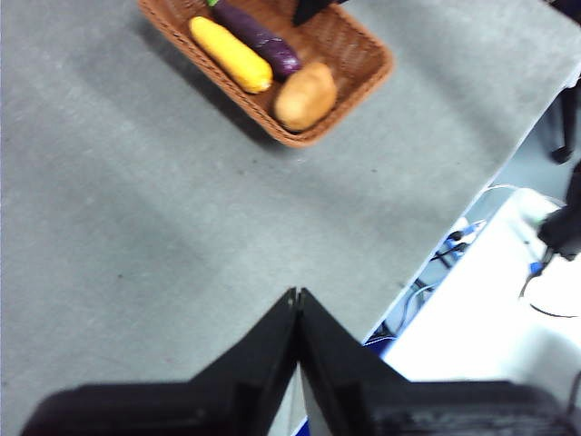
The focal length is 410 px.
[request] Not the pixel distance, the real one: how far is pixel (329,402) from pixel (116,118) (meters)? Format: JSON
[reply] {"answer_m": 0.564}
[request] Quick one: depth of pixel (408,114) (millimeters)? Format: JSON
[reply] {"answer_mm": 611}
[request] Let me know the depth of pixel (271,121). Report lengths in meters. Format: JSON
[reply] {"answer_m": 0.503}
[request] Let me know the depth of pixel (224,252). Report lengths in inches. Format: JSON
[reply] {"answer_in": 19.4}
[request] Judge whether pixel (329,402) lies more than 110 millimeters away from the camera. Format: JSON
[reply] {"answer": false}
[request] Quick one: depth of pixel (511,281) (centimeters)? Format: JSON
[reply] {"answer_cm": 52.2}
